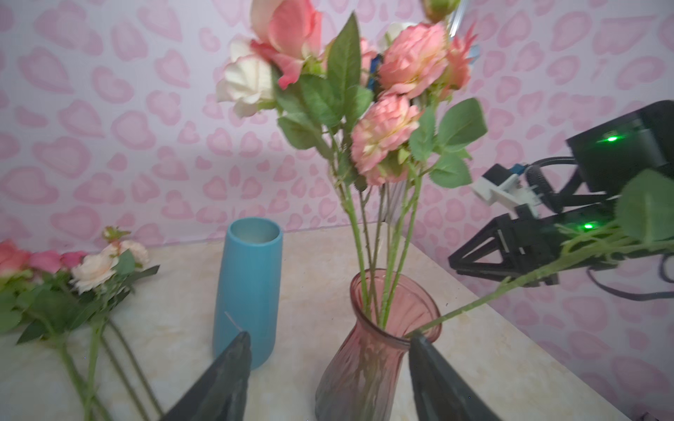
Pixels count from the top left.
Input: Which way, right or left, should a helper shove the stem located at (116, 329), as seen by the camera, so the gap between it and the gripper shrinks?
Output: right
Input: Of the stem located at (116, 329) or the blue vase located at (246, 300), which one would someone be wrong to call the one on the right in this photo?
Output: the stem
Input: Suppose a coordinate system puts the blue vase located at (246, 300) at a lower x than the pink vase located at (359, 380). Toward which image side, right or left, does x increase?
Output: right
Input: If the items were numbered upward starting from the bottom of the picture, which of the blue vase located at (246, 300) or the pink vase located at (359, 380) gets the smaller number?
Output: the pink vase
